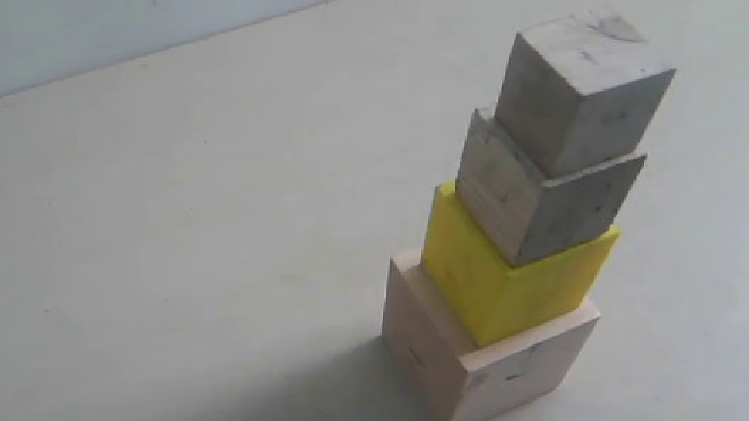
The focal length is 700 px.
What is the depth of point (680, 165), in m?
0.530
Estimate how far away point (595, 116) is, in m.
0.239
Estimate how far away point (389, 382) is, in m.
0.425
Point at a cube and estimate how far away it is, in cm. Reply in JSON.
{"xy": [586, 82], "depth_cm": 23.3}
